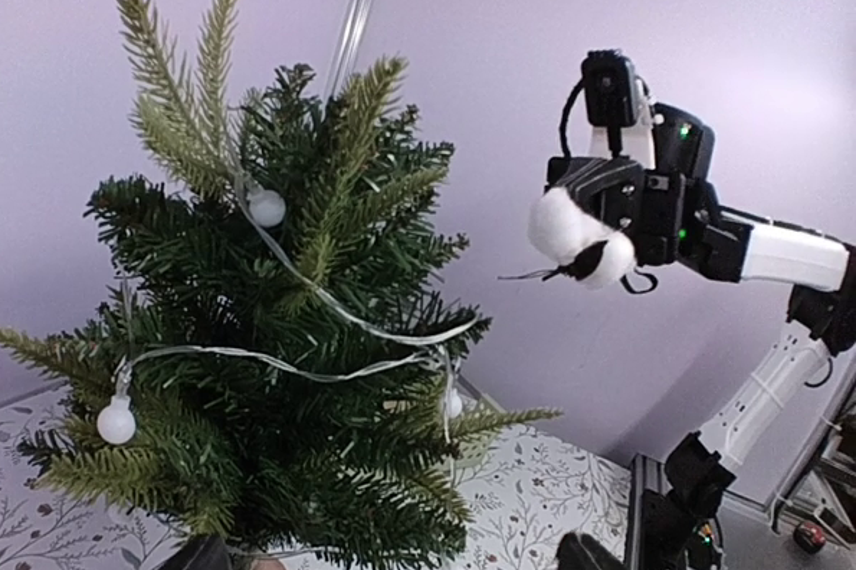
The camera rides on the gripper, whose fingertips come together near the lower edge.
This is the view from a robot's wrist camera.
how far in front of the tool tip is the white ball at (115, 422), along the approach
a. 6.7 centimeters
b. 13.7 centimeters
a
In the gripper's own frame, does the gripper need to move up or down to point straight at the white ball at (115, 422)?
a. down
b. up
a
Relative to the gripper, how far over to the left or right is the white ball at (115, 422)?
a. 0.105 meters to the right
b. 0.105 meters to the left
b
